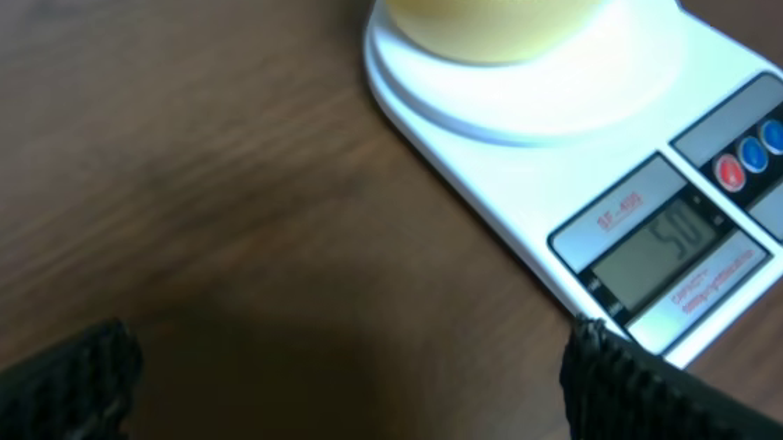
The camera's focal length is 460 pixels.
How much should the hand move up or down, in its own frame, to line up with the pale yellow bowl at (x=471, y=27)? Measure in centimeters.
It's 5.2 centimeters up.

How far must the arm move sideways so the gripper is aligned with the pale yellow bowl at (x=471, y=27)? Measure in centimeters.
Should be 4.4 centimeters right.

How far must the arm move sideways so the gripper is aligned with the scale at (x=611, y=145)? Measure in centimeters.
Should be 10.9 centimeters right.

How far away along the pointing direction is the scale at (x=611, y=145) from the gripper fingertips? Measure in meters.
Roughly 0.110 meters.

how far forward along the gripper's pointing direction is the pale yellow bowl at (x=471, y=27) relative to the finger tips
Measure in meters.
Looks like 0.110 meters.

